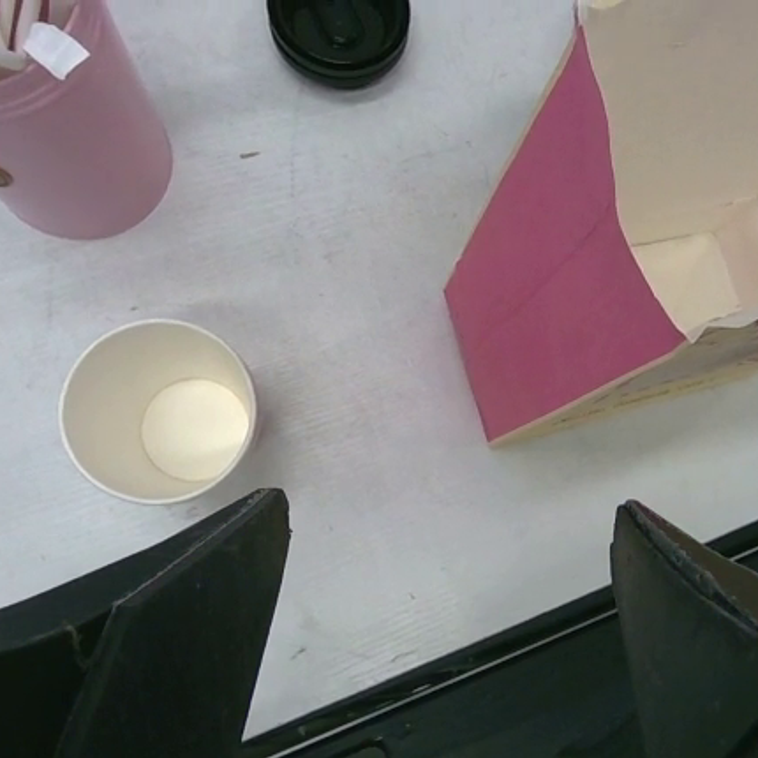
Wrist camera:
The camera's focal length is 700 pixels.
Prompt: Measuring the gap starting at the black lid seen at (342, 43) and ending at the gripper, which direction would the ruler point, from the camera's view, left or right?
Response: Right.

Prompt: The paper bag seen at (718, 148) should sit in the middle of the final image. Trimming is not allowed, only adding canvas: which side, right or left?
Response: Right.

